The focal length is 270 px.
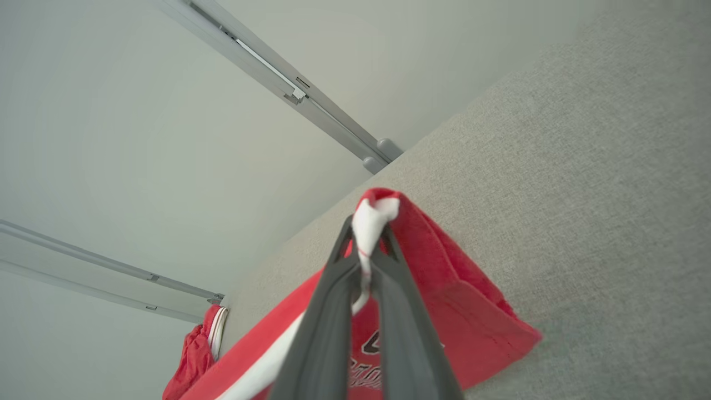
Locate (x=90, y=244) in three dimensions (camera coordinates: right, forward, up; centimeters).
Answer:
(-91.5, 90.7, -15.8)

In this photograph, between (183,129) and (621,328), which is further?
(183,129)

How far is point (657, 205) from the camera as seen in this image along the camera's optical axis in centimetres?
15.8

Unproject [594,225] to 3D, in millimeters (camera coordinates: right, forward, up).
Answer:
(158, 178, -18)

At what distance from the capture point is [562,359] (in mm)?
157

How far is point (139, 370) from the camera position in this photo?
2.931 feet

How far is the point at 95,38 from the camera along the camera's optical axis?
51.3 centimetres

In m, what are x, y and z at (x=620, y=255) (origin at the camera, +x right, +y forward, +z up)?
(0.160, 0.160, -0.035)

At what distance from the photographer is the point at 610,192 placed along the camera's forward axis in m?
0.18

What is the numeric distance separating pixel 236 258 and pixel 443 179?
3.026ft

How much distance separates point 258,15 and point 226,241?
71.0cm

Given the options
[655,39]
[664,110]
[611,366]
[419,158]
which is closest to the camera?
[611,366]

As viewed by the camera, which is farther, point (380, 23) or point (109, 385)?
point (109, 385)

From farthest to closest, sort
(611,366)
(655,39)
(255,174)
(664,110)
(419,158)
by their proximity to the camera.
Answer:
(255,174), (419,158), (655,39), (664,110), (611,366)

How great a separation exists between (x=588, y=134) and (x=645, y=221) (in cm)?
8.3

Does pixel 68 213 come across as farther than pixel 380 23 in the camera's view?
Yes

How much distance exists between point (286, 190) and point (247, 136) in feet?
0.63

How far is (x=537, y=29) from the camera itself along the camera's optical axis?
1.803 feet

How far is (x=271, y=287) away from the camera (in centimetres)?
49.6

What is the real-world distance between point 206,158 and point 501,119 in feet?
2.28

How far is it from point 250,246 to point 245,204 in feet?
0.70

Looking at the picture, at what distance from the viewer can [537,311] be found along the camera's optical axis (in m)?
0.18

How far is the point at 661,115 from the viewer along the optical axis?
6.99 inches
